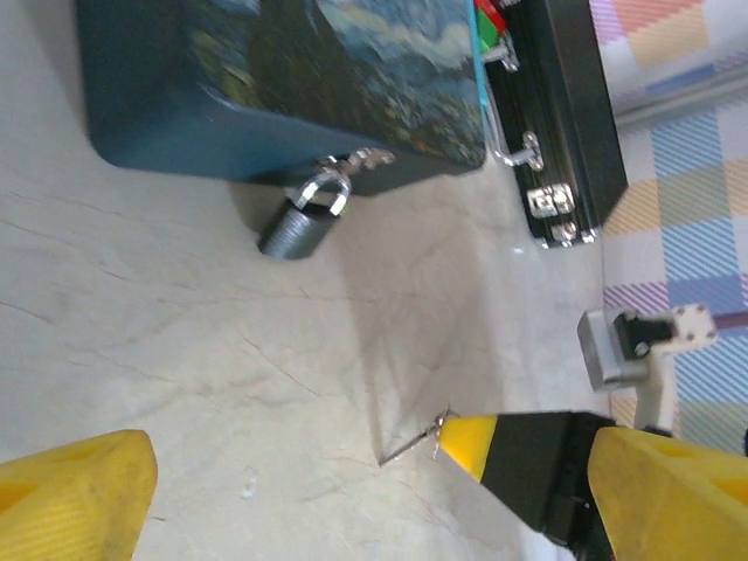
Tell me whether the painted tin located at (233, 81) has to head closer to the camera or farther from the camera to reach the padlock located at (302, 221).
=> farther
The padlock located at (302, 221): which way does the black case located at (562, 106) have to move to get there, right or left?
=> left
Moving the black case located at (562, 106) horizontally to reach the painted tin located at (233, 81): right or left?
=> left
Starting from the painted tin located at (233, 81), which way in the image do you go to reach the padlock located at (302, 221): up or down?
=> down
